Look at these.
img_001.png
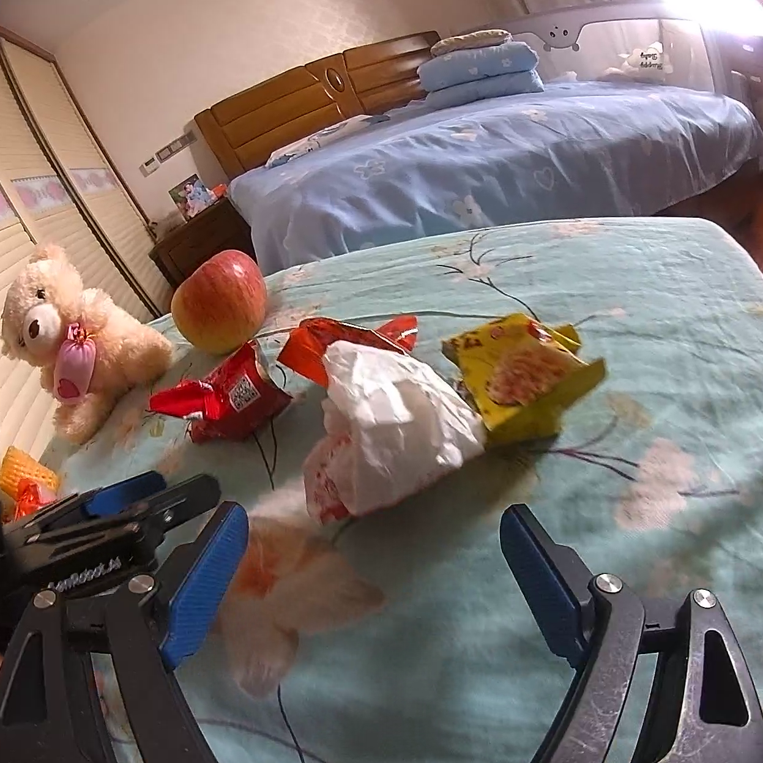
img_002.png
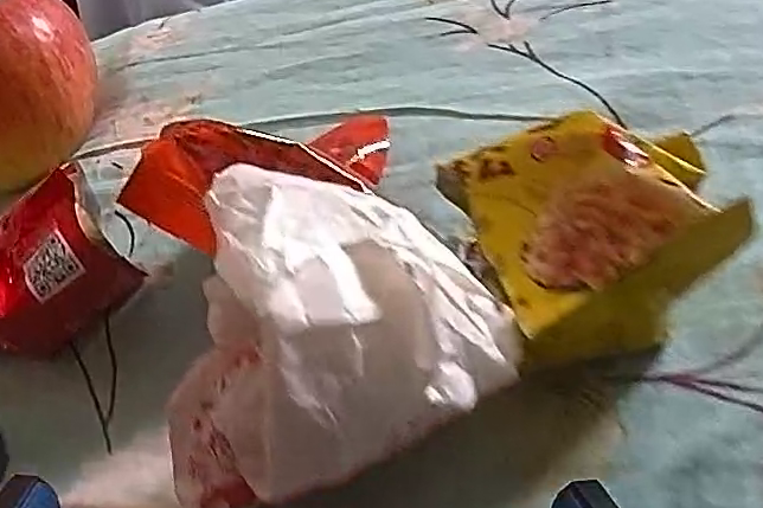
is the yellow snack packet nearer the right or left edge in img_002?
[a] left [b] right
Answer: b
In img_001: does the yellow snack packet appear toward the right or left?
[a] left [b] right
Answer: b
